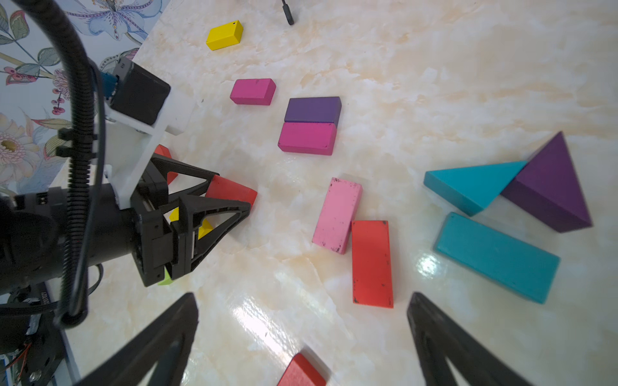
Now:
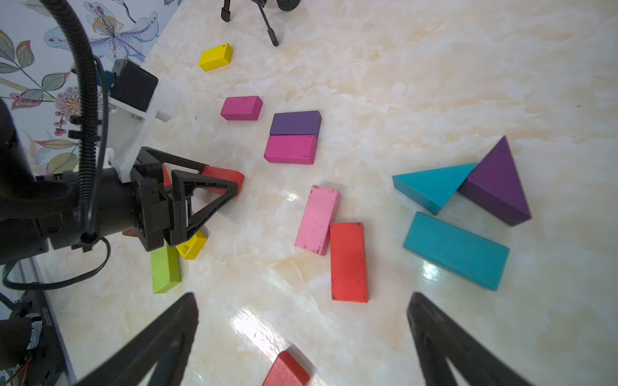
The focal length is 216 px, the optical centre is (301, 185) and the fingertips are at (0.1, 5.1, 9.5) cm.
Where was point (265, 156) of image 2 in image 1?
[279, 144]
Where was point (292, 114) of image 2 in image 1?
[309, 99]
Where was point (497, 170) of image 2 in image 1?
[552, 171]
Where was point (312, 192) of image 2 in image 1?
[332, 185]
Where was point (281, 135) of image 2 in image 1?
[296, 122]
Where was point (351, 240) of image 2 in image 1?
[376, 240]
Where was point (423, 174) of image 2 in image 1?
[460, 171]
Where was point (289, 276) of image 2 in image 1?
[304, 274]
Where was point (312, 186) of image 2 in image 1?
[332, 179]
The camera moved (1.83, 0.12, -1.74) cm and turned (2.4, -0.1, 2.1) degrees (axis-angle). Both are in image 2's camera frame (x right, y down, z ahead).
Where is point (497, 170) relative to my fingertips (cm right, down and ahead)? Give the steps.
Same point in image 1: (552, 171)
Lens distortion: small
With the camera's turn undone = (552, 171) rotated by (-2.4, 0.1, -2.1) degrees = (552, 171)
Shift in x = 552 - 497 = 55 px
Pixels from centre = 552 - 301 = 251 px
Depth = (focal length * move right - pixels from centre * move ahead) / shift = (216 * 1.83 - 251 * (-1.74)) / 55 = (395.28 - (-436.74)) / 55 = 832.02 / 55 = 15.1 cm
Right of the camera = (x - centre x) * depth / focal length = (497 - 301) * 15.1 / 216 = 13.7 cm
Down from the camera = (y - centre y) * depth / focal length = (170 - 185) * 15.1 / 216 = -1.0 cm
Offset = (right, down, depth) - fingertips = (13.7, -1.0, 15.1) - (0.1, 5.1, 9.5) = (13.6, -6.1, 5.6) cm
Between the fingers? no
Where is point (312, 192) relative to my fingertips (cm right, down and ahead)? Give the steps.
Same point in image 1: (332, 185)
Lens distortion: small
With the camera's turn undone = (332, 185) rotated by (-2.4, 0.1, -2.1) degrees = (333, 193)
Shift in x = 333 - 312 = 21 px
Pixels from centre = 333 - 301 = 32 px
Depth = (focal length * move right - pixels from centre * move ahead) / shift = (216 * 1.83 - 32 * (-1.74)) / 21 = (395.28 - (-55.68)) / 21 = 450.96 / 21 = 21.5 cm
Right of the camera = (x - centre x) * depth / focal length = (312 - 301) * 21.5 / 216 = 1.1 cm
Down from the camera = (y - centre y) * depth / focal length = (192 - 185) * 21.5 / 216 = 0.7 cm
Offset = (right, down, depth) - fingertips = (1.1, 0.7, 21.5) - (0.1, 5.1, 9.5) = (1.0, -4.4, 12.0) cm
Between the fingers? no
